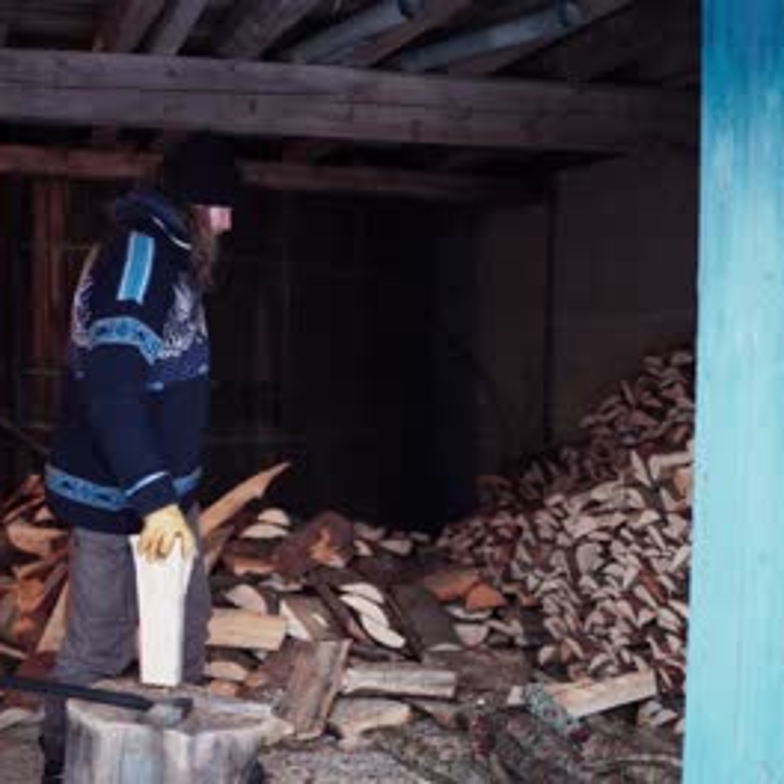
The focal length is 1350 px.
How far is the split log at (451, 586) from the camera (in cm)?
710.9
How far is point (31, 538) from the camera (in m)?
7.328
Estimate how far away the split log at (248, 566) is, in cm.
678.1
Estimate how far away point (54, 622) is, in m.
6.355
